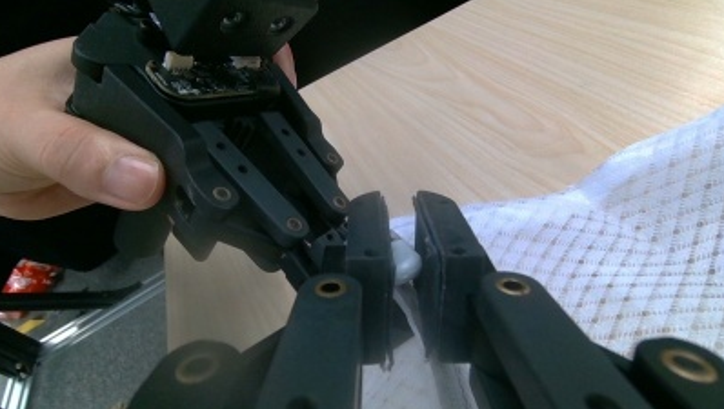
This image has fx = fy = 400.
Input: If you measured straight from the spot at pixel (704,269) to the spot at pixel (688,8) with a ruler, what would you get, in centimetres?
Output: Just about 22.6 centimetres.
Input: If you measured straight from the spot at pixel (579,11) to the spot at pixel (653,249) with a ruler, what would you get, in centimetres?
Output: Just about 24.1 centimetres.
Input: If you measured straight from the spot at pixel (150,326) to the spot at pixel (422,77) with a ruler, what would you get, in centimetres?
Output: Just about 115.4 centimetres.
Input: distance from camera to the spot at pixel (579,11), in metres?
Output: Looks like 0.317 metres.
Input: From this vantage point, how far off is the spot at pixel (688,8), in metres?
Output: Its depth is about 0.273 metres.
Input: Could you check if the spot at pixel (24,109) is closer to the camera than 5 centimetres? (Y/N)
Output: N.
